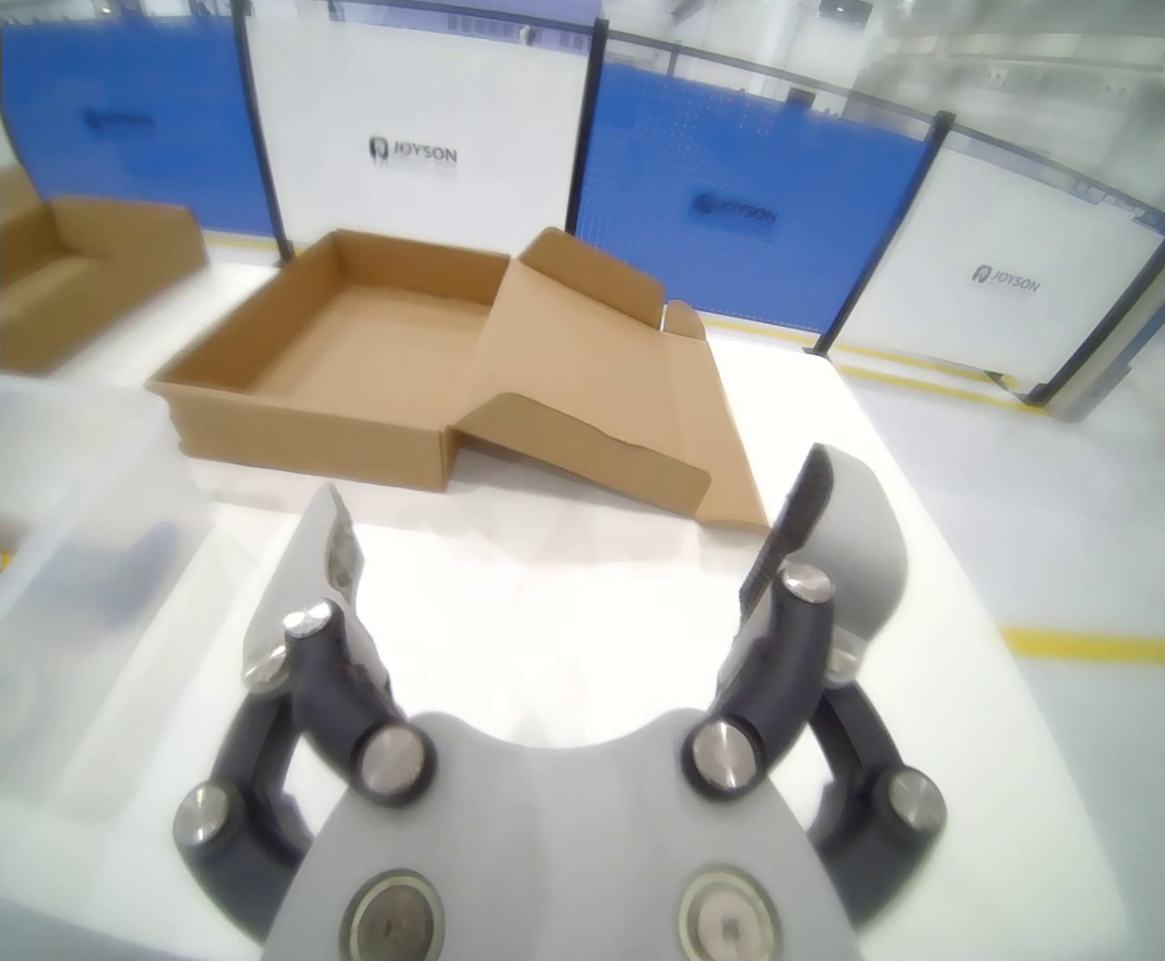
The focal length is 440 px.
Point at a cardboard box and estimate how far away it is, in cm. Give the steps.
Location: (374, 351)
Endpoints: (220, 326), (721, 388)
Size in pixels = sqrt((721 - 220)^2 + (388 - 326)^2) = 505 px
True size ≈ 48.9 cm
Distance from the camera = focal length * true size / size in pixels = 440 * 48.9 / 505 = 42.6 cm
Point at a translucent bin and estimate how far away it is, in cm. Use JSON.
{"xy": [103, 509], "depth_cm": 20.0}
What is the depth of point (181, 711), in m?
0.221
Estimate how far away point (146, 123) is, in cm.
191.9
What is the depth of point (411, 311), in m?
0.520
